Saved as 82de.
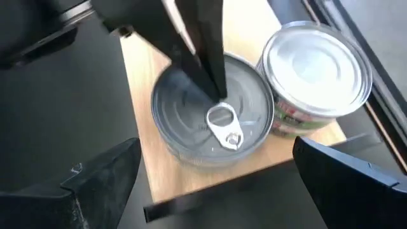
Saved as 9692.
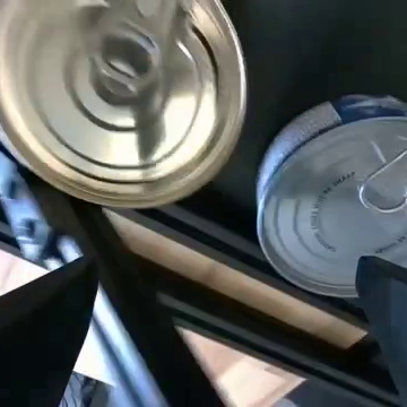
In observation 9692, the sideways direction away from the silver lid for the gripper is right.
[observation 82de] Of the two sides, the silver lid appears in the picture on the right.
